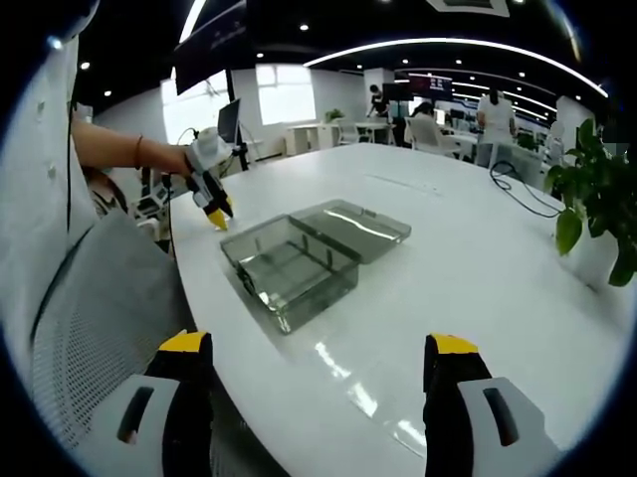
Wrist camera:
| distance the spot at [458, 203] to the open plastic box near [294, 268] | 425 mm. |
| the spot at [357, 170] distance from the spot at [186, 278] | 611 mm. |
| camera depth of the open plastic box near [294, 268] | 291 mm. |
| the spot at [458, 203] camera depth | 431 mm. |
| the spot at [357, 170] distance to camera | 687 mm. |
